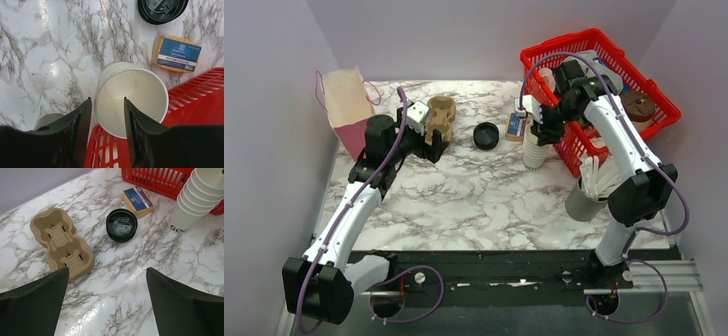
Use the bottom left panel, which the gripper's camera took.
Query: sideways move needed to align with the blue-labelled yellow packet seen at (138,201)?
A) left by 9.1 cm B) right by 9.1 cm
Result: B
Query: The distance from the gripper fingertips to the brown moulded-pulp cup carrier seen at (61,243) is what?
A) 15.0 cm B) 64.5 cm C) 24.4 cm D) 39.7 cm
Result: C
